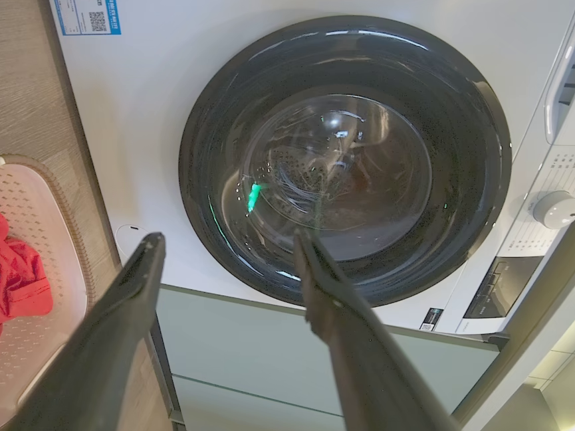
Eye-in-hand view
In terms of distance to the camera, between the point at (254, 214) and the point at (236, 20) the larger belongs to the point at (254, 214).
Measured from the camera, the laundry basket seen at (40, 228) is 15.3 inches away.
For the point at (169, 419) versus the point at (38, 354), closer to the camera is the point at (38, 354).
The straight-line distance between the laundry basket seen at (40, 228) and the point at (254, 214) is 13.2 inches.
